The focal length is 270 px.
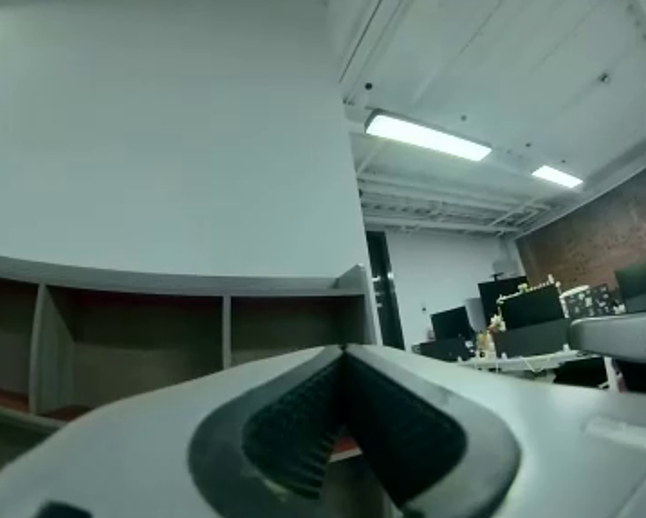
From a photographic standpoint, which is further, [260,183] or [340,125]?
[340,125]

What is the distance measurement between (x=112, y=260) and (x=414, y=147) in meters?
2.58

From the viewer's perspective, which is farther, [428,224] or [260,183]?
[428,224]

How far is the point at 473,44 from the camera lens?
138.4 centimetres

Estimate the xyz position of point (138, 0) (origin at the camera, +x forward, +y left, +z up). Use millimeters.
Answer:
(706, 800, 1046)

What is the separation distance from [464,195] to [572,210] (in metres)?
2.37

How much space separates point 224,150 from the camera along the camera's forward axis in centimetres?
64.8

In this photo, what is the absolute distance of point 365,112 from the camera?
1.98 meters

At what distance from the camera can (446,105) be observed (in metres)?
1.95

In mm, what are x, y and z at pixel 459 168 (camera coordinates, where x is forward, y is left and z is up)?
(2814, -1579, 1011)

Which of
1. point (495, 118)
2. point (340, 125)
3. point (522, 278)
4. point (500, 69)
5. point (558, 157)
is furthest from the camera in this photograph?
point (522, 278)

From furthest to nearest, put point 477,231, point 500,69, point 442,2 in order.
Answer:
point 477,231 > point 500,69 > point 442,2

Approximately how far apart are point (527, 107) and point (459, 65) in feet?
3.26

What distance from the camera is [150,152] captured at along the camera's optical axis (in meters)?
0.57

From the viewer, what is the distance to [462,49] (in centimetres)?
143.3

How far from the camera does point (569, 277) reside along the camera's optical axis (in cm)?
362.4

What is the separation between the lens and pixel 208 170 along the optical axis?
2.018 ft

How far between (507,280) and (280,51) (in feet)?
13.80

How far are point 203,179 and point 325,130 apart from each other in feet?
1.35

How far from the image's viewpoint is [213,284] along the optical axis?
1.721 ft

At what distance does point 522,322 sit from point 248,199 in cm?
240.1

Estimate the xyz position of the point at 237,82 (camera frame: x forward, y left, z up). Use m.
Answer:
(0.736, 0.280, 0.557)

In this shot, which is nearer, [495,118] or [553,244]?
[495,118]
